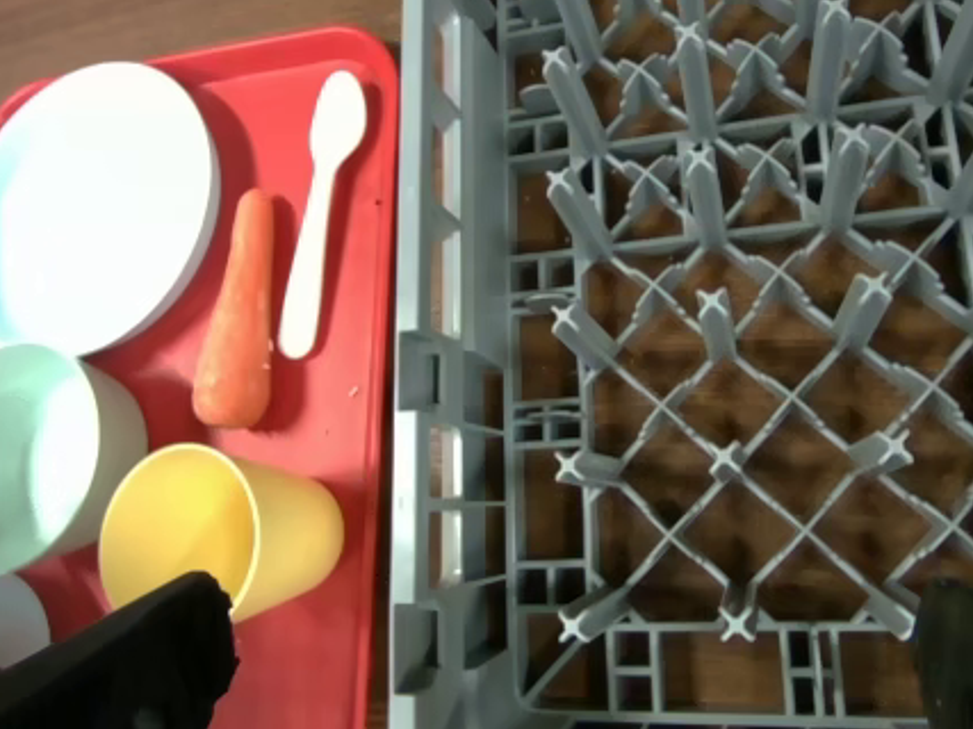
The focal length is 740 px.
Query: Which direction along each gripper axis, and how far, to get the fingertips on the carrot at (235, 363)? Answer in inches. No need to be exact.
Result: 7 left, then 4 down, then 10 forward
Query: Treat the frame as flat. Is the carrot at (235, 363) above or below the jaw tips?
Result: above
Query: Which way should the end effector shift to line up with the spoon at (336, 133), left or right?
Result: left
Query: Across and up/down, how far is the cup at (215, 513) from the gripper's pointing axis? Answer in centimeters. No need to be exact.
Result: 17 left, then 14 down
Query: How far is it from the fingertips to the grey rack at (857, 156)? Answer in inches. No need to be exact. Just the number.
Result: 9
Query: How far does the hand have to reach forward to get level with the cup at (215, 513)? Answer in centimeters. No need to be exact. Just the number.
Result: 20
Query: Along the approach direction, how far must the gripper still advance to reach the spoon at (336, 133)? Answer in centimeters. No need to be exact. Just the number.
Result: 34
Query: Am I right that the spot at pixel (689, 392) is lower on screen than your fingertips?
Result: no
